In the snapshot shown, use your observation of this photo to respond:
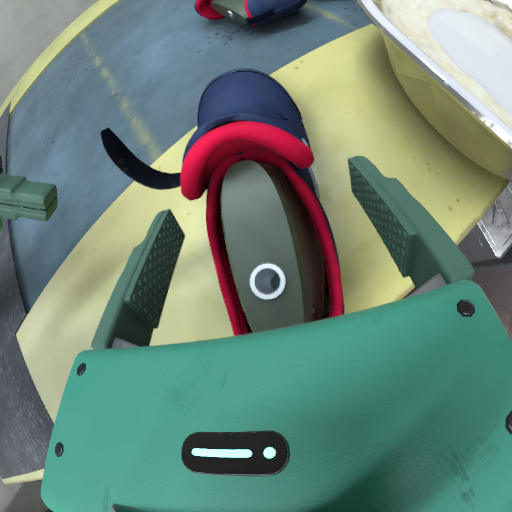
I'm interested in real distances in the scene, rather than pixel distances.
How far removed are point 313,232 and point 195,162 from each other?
8.8 cm

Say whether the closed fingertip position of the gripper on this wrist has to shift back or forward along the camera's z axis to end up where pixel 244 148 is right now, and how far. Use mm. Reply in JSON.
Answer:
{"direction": "back", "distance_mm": 31}

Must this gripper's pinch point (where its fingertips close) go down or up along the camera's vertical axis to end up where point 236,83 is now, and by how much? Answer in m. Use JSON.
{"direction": "up", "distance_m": 0.113}

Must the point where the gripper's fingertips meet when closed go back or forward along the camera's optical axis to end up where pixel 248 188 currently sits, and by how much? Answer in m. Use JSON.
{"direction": "back", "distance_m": 0.030}

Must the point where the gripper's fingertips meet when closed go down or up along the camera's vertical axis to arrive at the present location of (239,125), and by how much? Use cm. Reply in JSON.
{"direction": "up", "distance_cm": 1.9}

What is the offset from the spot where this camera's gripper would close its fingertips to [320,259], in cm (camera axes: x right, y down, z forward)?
(3.9, 3.5, 1.8)

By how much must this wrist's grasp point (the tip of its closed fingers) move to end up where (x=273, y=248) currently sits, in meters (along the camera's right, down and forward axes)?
(0.005, 0.029, -0.032)

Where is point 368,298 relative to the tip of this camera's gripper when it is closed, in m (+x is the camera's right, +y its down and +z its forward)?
(0.089, 0.067, 0.051)

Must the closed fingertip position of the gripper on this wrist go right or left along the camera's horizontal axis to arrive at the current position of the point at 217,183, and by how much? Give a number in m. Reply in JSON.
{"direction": "left", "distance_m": 0.022}

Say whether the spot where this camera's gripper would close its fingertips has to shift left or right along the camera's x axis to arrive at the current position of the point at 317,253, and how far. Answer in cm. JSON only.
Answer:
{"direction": "right", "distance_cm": 3.6}

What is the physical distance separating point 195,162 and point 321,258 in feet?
0.341

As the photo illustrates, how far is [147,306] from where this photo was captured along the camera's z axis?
0.342ft

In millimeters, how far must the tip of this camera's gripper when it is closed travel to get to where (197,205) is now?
111

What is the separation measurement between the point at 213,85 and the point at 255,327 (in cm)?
20.5

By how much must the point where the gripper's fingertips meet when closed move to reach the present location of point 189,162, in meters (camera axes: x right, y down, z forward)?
(-0.030, -0.007, -0.041)

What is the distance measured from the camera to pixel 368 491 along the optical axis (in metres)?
0.023

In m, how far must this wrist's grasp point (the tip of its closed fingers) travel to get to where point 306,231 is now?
0.033

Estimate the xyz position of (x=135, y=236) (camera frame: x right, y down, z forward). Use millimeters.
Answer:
(-126, -20, 249)

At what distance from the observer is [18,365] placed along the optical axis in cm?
29.0

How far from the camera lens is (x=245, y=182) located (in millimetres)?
113
